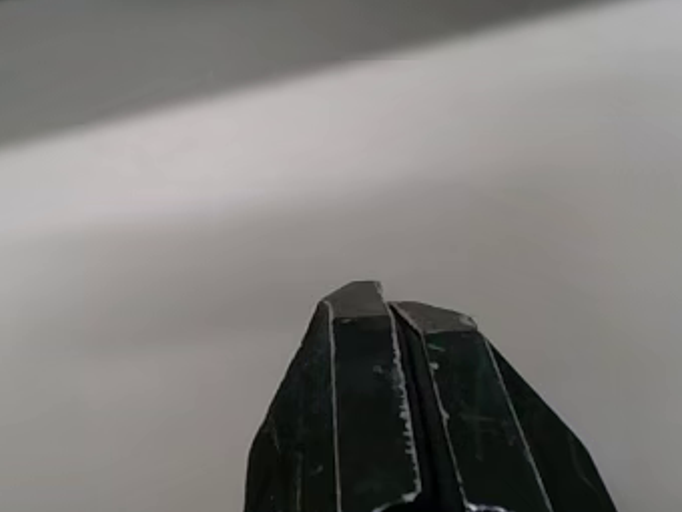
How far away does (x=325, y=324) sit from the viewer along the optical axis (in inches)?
3.19

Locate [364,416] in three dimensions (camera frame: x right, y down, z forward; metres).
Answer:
(0.002, 0.014, 0.069)

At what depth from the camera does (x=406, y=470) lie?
0.064m

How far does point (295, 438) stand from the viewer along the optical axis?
0.069 metres

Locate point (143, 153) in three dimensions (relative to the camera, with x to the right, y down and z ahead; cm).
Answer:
(-3.4, -1.7, 13.6)

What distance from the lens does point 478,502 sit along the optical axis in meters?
0.062

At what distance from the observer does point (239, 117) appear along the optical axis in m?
0.138

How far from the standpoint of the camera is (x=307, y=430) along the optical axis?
0.227 feet

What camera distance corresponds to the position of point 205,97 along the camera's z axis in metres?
0.140

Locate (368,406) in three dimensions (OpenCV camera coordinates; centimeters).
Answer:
(0.2, 1.3, 7.0)

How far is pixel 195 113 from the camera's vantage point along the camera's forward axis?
13.9 centimetres

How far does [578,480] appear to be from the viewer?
66 millimetres
